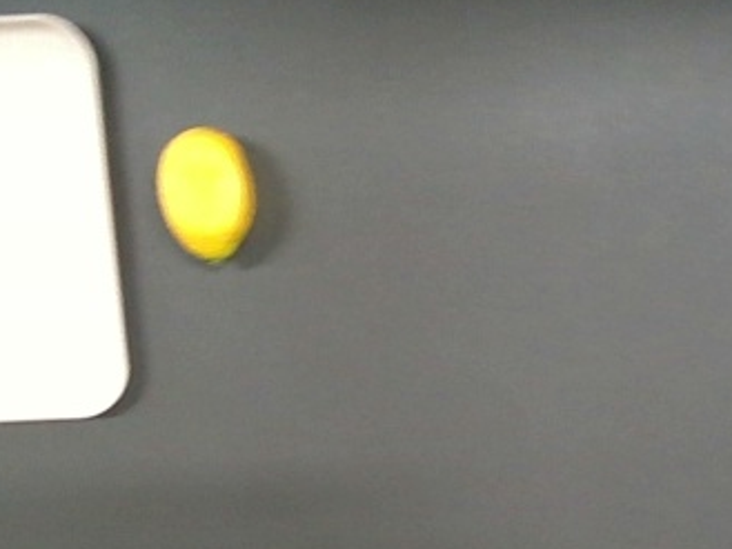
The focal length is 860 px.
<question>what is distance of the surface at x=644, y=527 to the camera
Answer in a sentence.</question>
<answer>The distance from the camera to the surface at x=644, y=527 comes out to 58.8 cm.</answer>
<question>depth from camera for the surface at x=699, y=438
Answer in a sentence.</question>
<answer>The depth of the surface at x=699, y=438 is 57.9 cm.</answer>
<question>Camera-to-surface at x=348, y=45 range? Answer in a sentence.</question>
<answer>The camera is separated from the surface at x=348, y=45 by 59.5 cm.</answer>
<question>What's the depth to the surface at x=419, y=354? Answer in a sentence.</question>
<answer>The camera depth at the surface at x=419, y=354 is 60.0 cm.</answer>
